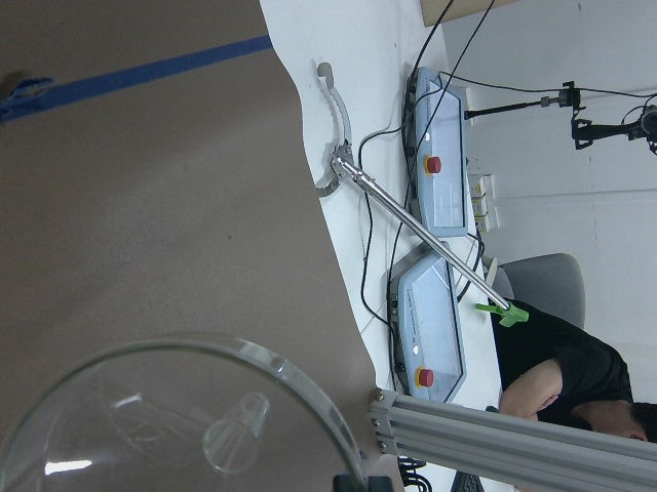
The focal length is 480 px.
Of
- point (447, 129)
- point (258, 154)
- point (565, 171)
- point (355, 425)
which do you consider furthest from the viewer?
point (565, 171)

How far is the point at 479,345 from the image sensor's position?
115.7 cm

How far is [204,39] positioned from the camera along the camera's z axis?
32.9cm

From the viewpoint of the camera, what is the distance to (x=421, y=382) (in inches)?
30.43

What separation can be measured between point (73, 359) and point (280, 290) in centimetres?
17.1

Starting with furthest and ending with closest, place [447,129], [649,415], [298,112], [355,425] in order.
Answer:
1. [649,415]
2. [447,129]
3. [355,425]
4. [298,112]

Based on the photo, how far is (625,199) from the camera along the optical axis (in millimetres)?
2164

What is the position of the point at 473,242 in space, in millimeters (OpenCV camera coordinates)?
(337, -13, 1107)

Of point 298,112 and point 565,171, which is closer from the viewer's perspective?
point 298,112

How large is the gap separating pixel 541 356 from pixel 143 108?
4.489 ft

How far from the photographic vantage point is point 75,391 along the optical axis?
199mm

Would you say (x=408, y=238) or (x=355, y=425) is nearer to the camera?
(x=355, y=425)

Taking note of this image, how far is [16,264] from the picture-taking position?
0.765 ft

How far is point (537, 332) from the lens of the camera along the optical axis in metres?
1.442

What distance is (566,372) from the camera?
130.9cm

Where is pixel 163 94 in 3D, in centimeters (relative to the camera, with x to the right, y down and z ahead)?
(-10.5, -9.7, 30.2)

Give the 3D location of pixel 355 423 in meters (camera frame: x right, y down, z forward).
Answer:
(0.028, 0.179, 0.483)

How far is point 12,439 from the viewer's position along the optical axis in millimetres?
183

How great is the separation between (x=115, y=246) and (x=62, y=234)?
3.0 cm

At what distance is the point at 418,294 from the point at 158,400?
63.6 centimetres

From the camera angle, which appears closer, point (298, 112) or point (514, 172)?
point (298, 112)

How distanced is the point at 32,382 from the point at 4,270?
58mm

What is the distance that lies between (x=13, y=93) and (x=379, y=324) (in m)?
0.594
